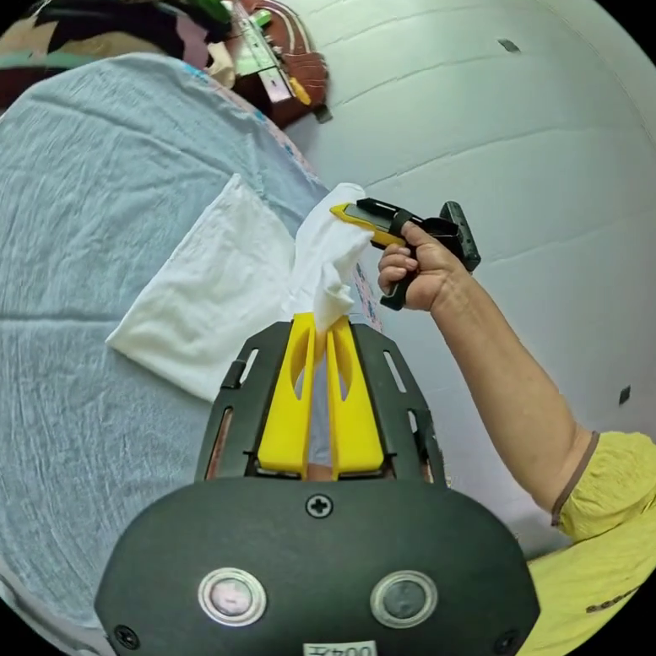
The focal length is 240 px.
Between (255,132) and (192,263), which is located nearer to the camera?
(192,263)

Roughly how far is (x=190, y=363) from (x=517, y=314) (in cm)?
175.0

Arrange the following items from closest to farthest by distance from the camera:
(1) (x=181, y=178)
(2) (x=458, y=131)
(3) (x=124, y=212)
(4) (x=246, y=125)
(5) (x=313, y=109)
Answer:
(3) (x=124, y=212) < (1) (x=181, y=178) < (4) (x=246, y=125) < (2) (x=458, y=131) < (5) (x=313, y=109)

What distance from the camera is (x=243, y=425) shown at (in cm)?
6.9

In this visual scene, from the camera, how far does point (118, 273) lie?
0.225 meters

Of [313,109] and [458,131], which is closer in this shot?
[458,131]

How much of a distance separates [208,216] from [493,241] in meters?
1.558

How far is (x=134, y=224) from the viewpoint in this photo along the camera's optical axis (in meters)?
0.252

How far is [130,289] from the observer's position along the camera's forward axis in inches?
9.35

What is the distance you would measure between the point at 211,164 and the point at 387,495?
61.9 centimetres

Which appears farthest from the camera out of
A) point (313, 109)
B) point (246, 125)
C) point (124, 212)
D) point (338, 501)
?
point (313, 109)

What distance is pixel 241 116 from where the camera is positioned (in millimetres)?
544

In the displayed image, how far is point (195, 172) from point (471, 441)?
2169 mm

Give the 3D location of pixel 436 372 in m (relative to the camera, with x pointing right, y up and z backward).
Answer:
(0.755, -0.311, -1.544)

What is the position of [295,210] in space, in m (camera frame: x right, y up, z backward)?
(-0.112, 0.402, -0.757)

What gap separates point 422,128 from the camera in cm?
116.6

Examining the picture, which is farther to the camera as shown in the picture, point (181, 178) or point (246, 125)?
point (246, 125)

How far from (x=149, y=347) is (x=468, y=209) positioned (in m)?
1.665

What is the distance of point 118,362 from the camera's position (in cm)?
20.6

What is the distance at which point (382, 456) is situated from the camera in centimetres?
6.5

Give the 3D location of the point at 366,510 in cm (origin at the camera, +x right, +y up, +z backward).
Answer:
(0.9, -4.3, -4.7)

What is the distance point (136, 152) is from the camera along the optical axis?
253 mm

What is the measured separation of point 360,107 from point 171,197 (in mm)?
1704
